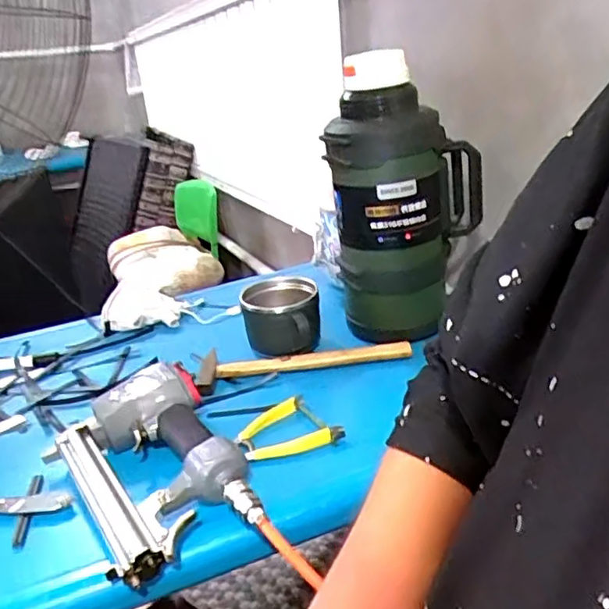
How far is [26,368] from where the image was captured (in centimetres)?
84.9

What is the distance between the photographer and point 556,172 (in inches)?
9.69

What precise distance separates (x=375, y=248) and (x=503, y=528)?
580 millimetres

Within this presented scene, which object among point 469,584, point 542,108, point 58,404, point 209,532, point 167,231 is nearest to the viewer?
point 469,584

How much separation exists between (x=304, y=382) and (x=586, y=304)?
55.3 cm

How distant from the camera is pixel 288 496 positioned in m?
0.556

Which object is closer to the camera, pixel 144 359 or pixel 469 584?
pixel 469 584

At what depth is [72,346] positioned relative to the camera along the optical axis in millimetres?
927

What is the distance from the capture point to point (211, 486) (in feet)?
1.749

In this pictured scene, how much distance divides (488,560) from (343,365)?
55.3 cm

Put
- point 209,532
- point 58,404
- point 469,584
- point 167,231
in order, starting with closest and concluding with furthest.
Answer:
point 469,584 < point 209,532 < point 58,404 < point 167,231

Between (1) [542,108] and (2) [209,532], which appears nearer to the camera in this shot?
(2) [209,532]

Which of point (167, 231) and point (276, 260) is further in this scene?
point (167, 231)

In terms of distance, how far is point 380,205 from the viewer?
73.0 cm

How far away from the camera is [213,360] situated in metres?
0.791

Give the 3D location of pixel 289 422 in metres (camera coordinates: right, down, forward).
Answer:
(-0.017, 0.131, 0.666)

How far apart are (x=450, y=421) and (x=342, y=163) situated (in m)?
0.451

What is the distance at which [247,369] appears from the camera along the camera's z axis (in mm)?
777

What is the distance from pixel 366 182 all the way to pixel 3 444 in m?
0.532

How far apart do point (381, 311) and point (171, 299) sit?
38.2 centimetres

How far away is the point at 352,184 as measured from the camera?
74.4 cm

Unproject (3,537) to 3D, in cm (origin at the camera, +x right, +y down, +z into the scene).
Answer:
(-27.3, 21.2, 54.3)

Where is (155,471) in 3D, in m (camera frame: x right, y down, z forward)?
(-0.152, 0.171, 0.612)
